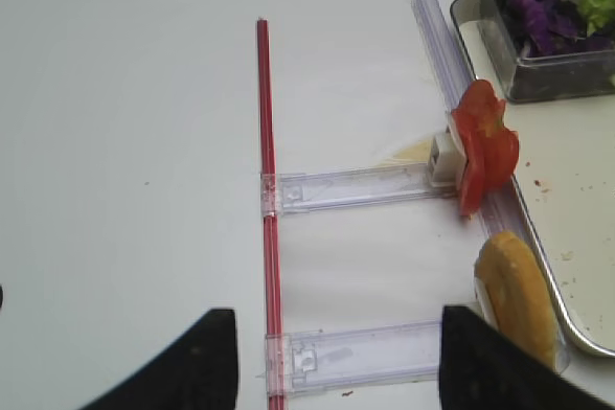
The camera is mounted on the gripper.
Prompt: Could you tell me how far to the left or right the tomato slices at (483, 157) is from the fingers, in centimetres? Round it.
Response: Just about 10cm right.

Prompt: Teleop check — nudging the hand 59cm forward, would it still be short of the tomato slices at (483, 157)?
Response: Nope

